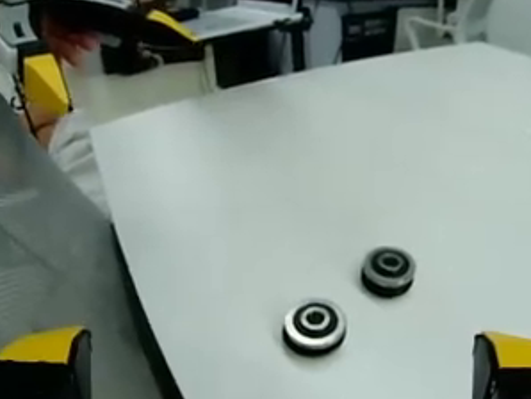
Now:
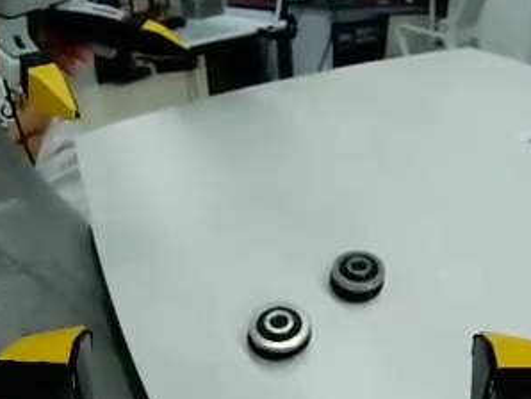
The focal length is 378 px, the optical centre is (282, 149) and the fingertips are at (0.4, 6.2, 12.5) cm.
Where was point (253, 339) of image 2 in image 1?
[290, 336]
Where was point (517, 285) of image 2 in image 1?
out of view
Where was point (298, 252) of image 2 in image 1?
[323, 248]
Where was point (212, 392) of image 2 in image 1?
[250, 390]
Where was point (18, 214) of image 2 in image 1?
[32, 206]
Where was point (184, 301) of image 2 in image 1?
[215, 297]
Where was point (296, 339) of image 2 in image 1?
[332, 336]
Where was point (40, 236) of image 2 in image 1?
[54, 228]
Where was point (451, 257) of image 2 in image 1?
[475, 253]
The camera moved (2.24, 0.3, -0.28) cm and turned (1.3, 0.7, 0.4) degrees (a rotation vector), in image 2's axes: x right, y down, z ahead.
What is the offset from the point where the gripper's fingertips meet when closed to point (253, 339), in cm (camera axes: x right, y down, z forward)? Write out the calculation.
In image 1: (290, 336)
Lens distortion: too large to triangulate
Estimated depth ≈ 22.6 cm
Right of the camera ≈ -1.9 cm
Down from the camera ≈ 12.5 cm
Offset = (right, down, depth) - fingertips = (-1.9, 12.5, 22.6) - (0.4, 6.2, 12.5) = (-2.3, 6.3, 10.1) cm
Between the fingers? no
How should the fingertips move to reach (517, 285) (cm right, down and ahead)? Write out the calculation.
In image 1: out of view, so can't triangulate
Estimated depth ≈ 26.5 cm
Right of the camera ≈ 20.3 cm
Down from the camera ≈ 11.8 cm
Offset = (right, down, depth) - fingertips = (20.3, 11.8, 26.5) - (0.4, 6.2, 12.5) = (19.9, 5.6, 14.0) cm
Between the fingers? no
